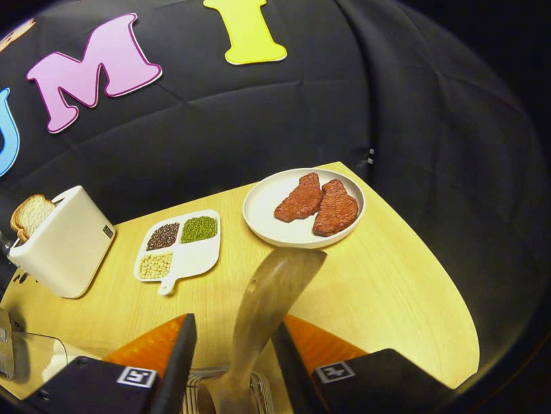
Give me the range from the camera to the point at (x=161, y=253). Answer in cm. 32.7 centimeters
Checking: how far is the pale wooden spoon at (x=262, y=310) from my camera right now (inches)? 3.3 inches
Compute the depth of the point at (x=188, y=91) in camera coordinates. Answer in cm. 43.2 centimeters
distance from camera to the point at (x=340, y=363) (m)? 0.066 meters
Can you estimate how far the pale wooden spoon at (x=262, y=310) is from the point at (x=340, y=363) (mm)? 46 millimeters
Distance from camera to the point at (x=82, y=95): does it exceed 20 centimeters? yep
